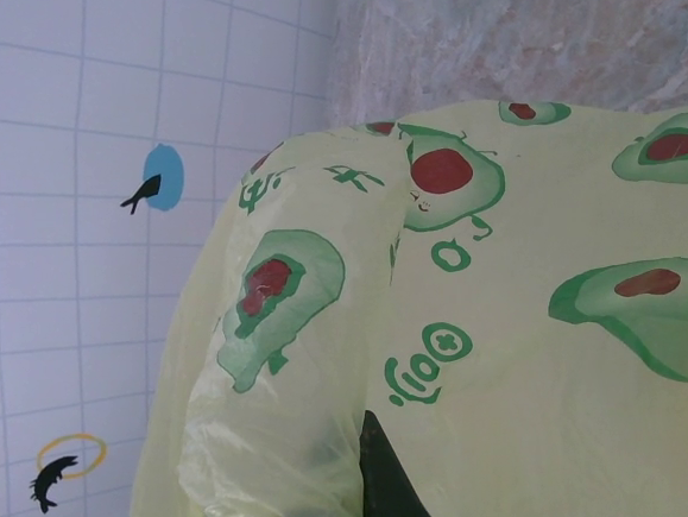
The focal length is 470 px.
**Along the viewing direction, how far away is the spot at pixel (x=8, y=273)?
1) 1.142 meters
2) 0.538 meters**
2

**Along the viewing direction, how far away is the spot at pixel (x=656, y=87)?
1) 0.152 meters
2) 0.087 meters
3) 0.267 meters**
3

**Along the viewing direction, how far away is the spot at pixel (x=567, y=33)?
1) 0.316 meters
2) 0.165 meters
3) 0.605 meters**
1

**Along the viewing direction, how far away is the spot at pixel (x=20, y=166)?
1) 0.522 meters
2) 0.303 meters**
1

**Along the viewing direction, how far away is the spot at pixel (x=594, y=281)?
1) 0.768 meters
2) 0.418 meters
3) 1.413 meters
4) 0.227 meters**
4

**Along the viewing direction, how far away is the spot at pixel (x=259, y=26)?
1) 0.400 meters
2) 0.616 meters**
2

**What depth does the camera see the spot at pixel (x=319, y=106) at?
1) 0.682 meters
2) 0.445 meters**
1

